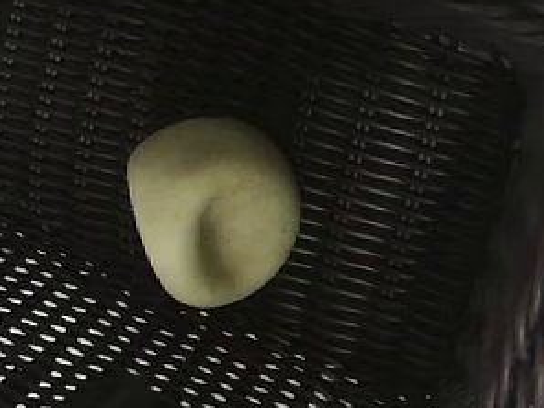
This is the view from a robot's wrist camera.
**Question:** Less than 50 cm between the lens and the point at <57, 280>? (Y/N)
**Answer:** Y

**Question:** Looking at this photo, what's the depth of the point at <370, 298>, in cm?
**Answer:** 32.4 cm from the camera.

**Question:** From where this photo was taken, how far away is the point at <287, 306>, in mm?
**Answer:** Roughly 336 mm from the viewpoint.

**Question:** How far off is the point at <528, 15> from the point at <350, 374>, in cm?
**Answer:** Estimated: 17.2 cm.

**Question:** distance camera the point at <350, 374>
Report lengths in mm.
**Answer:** Approximately 332 mm.

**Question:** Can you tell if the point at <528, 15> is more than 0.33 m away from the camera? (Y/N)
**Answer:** N

